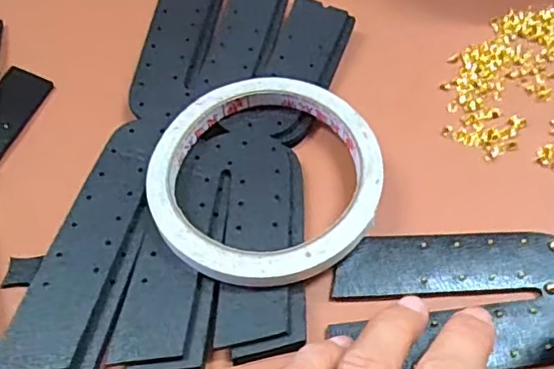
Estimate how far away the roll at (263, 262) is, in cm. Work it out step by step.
Edge pixels: (145, 182), (383, 182)
Actual size ≈ 9.6 cm
Size in the image = 383 - 145 = 238 px
Focal length ≈ 580 px
Depth = focal length × actual size / size in the image = 580 × 9.6 / 238 = 23.4 cm
